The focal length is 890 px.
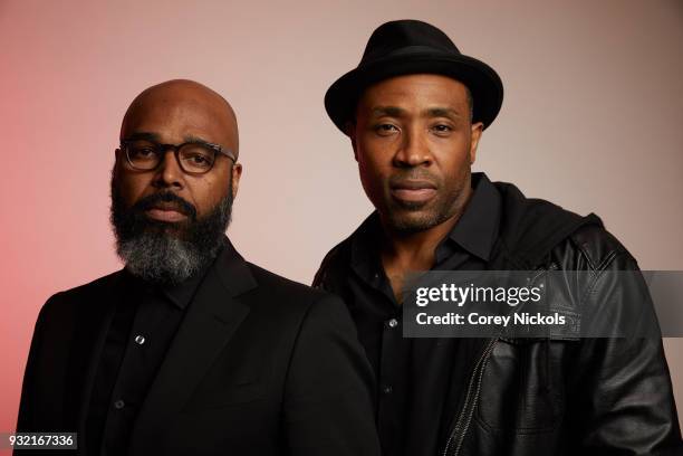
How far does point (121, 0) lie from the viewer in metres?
5.02

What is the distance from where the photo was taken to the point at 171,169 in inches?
94.0

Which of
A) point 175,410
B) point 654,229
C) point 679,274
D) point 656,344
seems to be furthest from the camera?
point 654,229

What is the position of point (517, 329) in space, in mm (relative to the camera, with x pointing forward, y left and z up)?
(2670, -530, -304)

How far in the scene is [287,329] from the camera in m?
2.36

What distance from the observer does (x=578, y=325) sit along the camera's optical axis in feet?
8.71

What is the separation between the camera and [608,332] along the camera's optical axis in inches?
103

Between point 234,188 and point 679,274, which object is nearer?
point 234,188

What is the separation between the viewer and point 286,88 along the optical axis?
502 centimetres

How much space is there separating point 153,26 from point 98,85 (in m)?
0.45

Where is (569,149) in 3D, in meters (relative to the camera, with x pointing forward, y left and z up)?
(4.98, -1.28, 0.44)

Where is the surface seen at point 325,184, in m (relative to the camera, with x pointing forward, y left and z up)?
(4.95, 0.09, 0.24)

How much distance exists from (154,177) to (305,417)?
2.50 feet

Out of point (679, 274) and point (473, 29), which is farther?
point (473, 29)

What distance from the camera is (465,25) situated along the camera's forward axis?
5012 millimetres

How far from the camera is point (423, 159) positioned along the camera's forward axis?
279 cm

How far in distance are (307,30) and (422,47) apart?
2.28 m

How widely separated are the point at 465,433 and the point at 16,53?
3.63 m

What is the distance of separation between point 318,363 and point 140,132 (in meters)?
0.80

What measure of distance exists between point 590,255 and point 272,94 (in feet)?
8.91

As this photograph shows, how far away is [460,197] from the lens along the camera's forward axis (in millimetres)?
2971

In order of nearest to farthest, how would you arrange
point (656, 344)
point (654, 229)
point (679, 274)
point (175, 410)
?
point (175, 410) < point (656, 344) < point (679, 274) < point (654, 229)

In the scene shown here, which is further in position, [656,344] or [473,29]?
[473,29]
